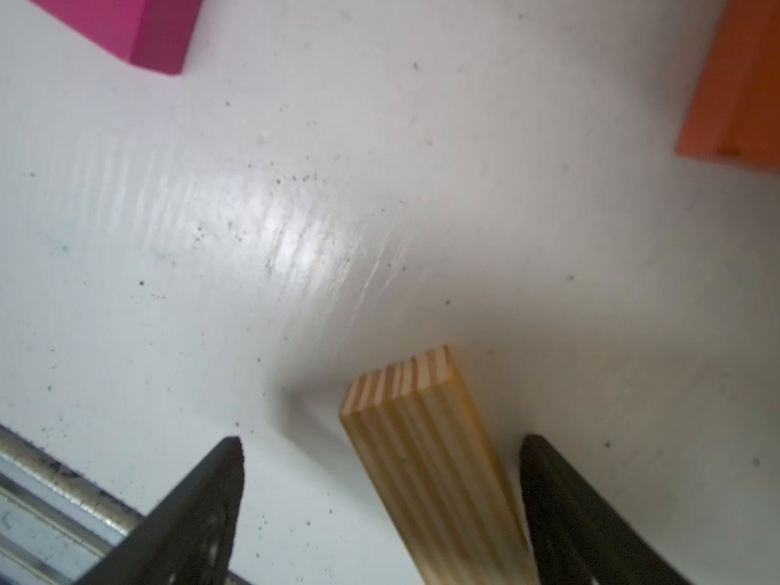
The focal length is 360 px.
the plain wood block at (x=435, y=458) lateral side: right
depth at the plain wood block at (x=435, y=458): 8.7 cm
